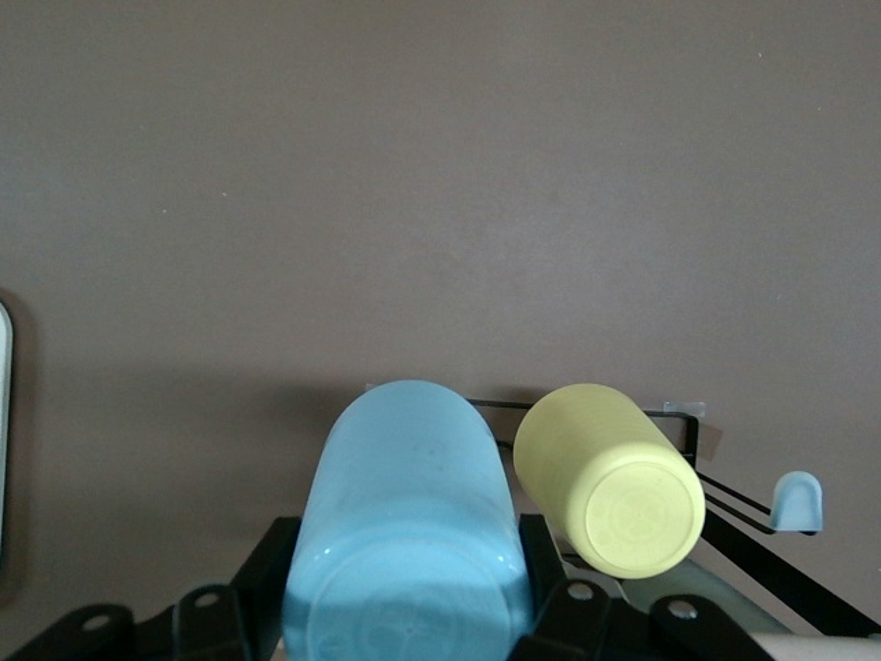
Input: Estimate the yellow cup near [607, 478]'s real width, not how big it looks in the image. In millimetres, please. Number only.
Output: 61
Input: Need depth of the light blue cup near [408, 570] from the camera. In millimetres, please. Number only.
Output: 113
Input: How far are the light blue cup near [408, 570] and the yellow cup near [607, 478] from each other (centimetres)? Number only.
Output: 12.8
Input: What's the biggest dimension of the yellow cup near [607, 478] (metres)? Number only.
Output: 0.100
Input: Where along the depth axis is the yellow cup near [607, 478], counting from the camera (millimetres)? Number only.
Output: 217
